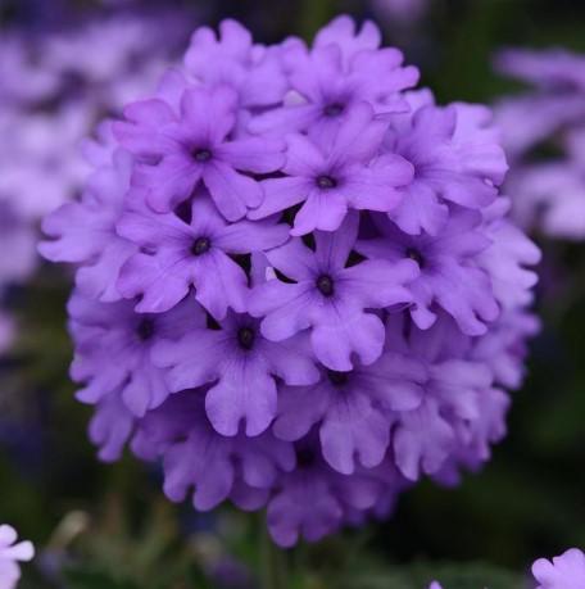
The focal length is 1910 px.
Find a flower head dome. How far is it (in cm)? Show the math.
Position in the image: (295, 279)
Edges: (237, 25), (349, 521)
Size in pixels = sqrt((349 - 237)**2 + (521 - 25)**2) = 508 px
Actual size ~ 6.2 cm
Depth = focal length * actual size / size in pixels = 1910 * 6.2 / 508 = 23.3 cm
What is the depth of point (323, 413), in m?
0.23
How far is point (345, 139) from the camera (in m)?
0.23
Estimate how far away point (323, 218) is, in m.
0.22
